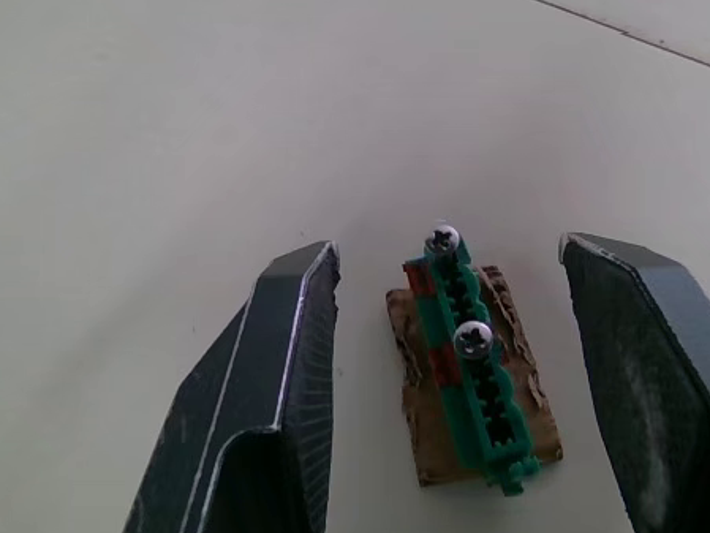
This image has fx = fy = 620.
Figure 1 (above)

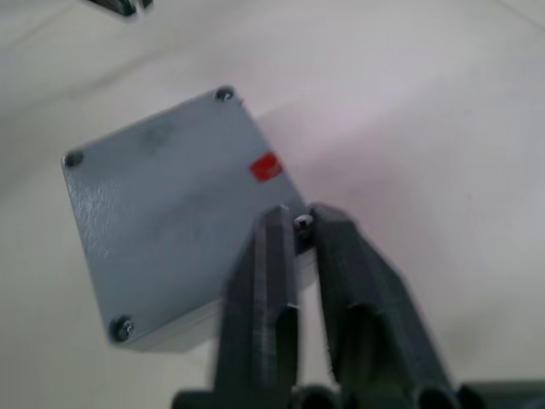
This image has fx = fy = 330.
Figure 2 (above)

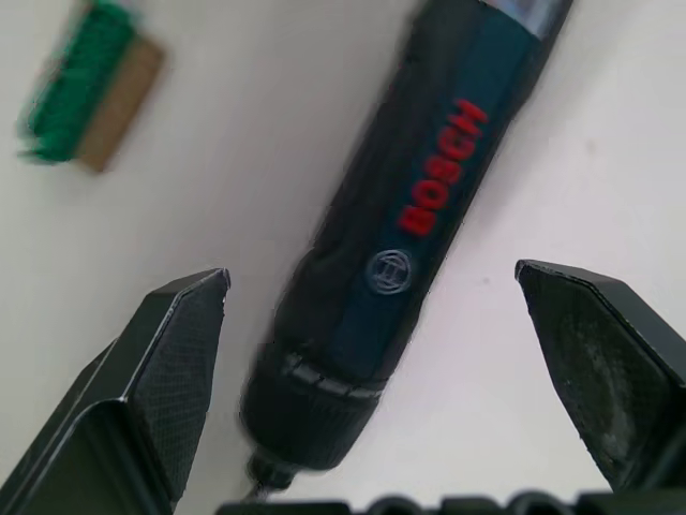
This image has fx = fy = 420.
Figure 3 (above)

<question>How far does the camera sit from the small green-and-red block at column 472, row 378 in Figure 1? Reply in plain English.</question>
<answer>Looks like 4.1 inches.</answer>
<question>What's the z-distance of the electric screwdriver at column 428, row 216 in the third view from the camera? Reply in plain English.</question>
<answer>I'd say 4.3 inches.</answer>
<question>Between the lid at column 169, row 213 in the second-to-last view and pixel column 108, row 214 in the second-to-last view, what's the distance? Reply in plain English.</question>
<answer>About 0.8 inches.</answer>
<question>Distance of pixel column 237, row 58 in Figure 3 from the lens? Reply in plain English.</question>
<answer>About 5.0 inches.</answer>
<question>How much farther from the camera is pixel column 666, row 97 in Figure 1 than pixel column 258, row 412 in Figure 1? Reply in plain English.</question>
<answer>3.4 inches, approximately.</answer>
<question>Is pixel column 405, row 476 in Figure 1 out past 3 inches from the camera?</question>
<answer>yes</answer>
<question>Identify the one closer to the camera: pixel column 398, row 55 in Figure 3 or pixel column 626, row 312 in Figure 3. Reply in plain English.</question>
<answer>Closer: pixel column 626, row 312 in Figure 3</answer>
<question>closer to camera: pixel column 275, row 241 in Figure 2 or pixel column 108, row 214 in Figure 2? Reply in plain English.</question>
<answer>Pixel column 275, row 241 in Figure 2 is closest.</answer>
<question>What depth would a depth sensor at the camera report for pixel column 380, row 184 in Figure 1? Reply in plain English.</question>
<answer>That's 5.5 inches.</answer>
